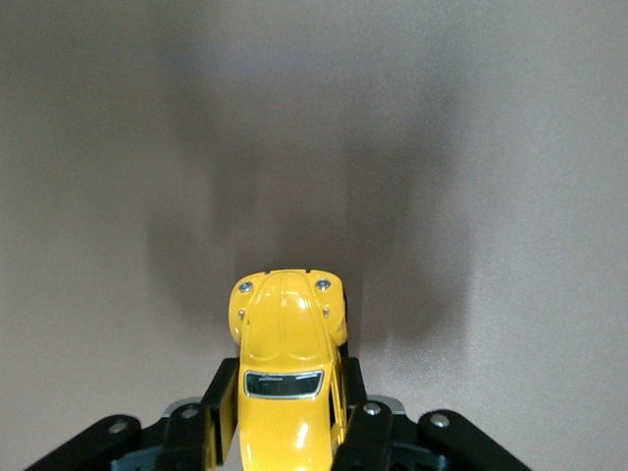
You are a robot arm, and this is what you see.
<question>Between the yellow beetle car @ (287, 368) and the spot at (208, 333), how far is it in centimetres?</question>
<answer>around 5.6 centimeters</answer>
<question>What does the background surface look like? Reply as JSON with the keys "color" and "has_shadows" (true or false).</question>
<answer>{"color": "gray", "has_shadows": true}</answer>
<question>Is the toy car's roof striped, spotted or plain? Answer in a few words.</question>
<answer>Plain and glossy</answer>
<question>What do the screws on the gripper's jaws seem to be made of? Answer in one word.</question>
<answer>Metal</answer>
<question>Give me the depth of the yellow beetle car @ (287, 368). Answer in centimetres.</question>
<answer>around 13.3 centimeters</answer>
